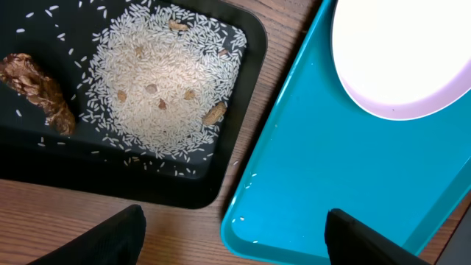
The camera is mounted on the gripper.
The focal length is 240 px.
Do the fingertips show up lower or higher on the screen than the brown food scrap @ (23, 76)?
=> The fingertips are lower in the image.
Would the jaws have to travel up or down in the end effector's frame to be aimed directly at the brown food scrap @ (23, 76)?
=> Move up.
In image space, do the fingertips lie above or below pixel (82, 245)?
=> In the picture, the fingertips are above pixel (82, 245).
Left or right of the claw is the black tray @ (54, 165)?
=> Left, as far as I can tell.
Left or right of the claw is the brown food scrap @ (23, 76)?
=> Left, as far as I can tell.
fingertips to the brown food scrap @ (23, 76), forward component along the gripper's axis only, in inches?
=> Approx. 4.7in.
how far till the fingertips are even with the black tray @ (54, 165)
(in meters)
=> Approximately 0.124m.
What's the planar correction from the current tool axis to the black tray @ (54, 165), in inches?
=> Go 7.0in to the left and 2.3in down.
